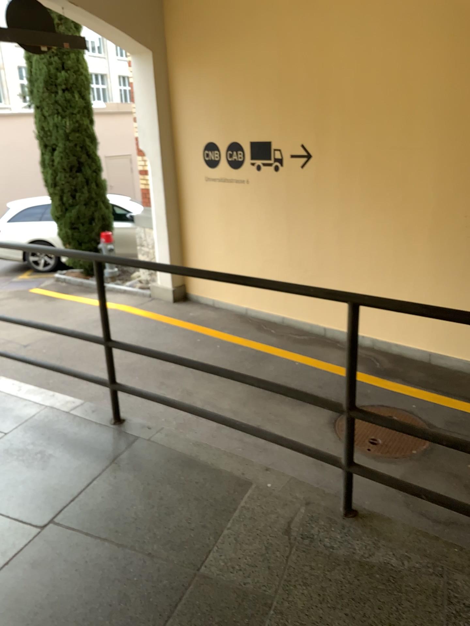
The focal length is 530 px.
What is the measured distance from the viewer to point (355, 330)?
183cm

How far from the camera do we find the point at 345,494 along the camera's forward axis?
2078 millimetres

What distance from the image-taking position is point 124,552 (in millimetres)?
1966

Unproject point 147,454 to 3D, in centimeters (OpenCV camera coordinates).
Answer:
(-42, 72, 254)

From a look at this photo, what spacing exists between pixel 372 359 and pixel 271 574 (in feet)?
10.8

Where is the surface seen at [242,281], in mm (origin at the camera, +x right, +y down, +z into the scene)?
(36, -106, 2240)

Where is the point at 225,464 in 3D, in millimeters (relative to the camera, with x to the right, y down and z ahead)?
(-41, 744, 2465)

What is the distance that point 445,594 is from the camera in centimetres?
176

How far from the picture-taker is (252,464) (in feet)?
8.13

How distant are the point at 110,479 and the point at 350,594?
1.15 meters

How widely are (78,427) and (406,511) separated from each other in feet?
6.60

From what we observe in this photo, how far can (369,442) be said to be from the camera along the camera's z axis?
158 inches

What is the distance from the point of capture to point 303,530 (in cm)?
204

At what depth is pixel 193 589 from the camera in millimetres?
1801

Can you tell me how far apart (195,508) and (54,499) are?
0.63m

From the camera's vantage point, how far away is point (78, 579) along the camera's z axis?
1860 mm

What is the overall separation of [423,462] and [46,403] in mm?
2674
